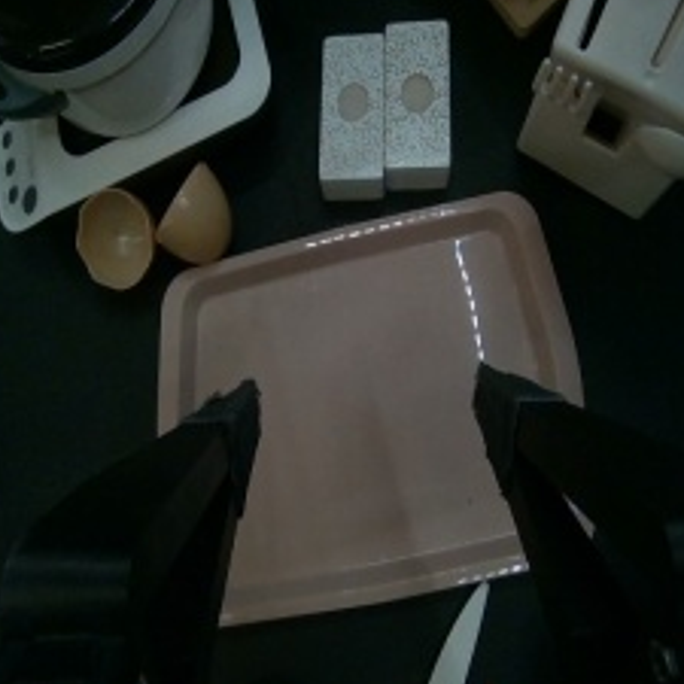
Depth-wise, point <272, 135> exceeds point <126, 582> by 0.221 m.
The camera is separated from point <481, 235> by 0.266 m.
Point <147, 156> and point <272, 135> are 0.073 m apart.
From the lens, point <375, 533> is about 0.243 m away.
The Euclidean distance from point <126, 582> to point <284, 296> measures 0.208 m.
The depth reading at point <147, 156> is 0.270 m.
